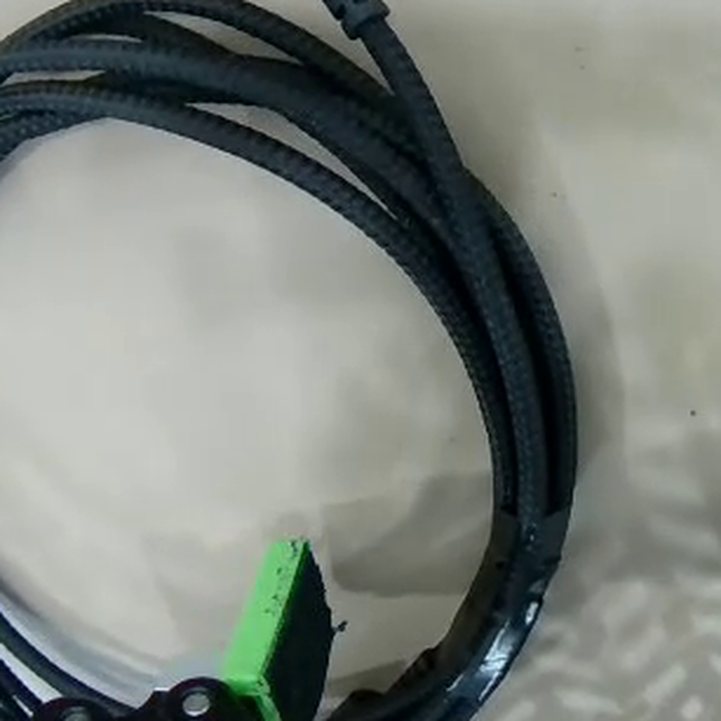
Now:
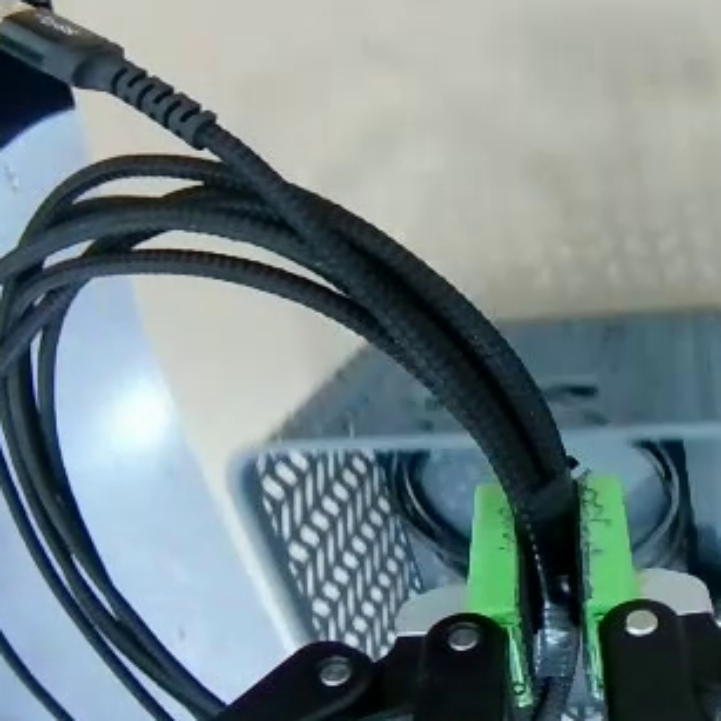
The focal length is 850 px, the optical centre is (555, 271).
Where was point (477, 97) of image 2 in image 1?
[326, 451]
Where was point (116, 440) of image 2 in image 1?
hidden
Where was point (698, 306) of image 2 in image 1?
out of view
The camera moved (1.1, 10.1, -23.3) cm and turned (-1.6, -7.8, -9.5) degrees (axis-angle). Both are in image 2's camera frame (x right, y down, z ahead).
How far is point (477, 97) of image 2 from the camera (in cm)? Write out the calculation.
Same point in image 1: (326, 451)
Lens distortion: too large to triangulate
Depth by eye ≈ 38.1 cm
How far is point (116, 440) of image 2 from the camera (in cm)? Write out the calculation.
Same point in image 1: hidden, so can't triangulate
Depth by eye ≈ 155.7 cm
